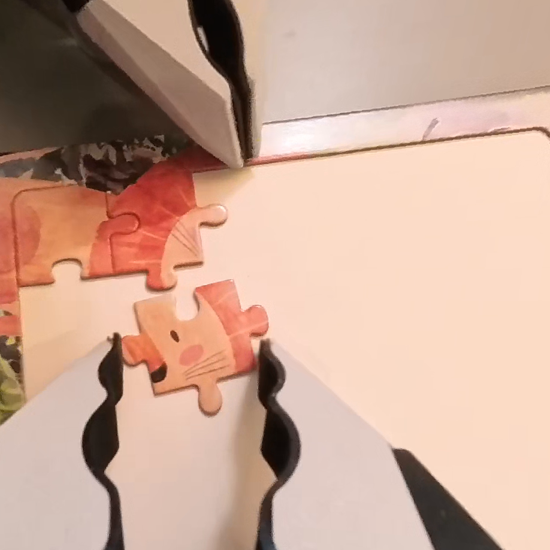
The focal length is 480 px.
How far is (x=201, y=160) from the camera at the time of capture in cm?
18.2

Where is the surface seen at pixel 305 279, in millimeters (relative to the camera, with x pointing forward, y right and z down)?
(170, 9, 3)

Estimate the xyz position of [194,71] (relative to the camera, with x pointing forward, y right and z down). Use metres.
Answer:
(0.151, -0.025, -0.055)

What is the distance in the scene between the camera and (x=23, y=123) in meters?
0.178

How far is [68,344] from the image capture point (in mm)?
149

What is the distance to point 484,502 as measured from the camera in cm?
14.9

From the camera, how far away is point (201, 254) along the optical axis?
0.548ft

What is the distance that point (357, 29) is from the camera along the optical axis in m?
0.211

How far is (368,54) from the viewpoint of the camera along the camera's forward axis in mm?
208

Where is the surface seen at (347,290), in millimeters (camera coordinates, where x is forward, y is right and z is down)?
(170, 23, 7)

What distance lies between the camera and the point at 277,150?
0.187 metres

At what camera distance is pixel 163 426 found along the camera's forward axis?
143 mm
